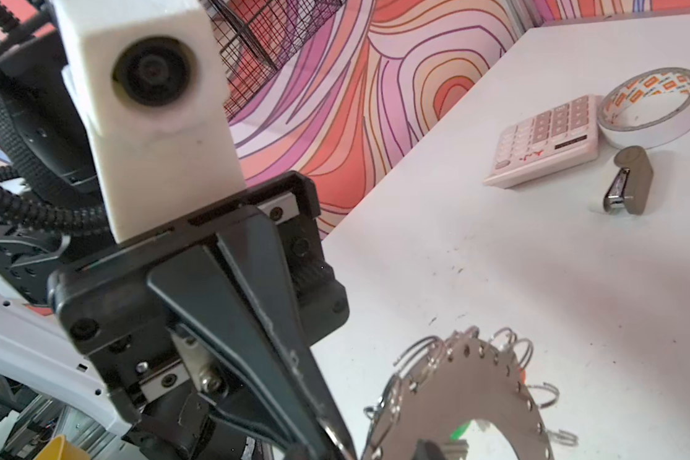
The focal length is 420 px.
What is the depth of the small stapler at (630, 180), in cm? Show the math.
True span ≈ 6.1 cm
Edge pixels: (623, 209), (639, 146)
Span in pixels = √((639 - 623)² + (209 - 146)²) = 65 px
Depth = focal length · true span / span in pixels = 420 · 6.1 / 65 = 39.4 cm
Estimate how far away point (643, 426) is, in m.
0.275
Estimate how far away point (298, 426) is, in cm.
10.5
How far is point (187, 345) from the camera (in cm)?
14.1
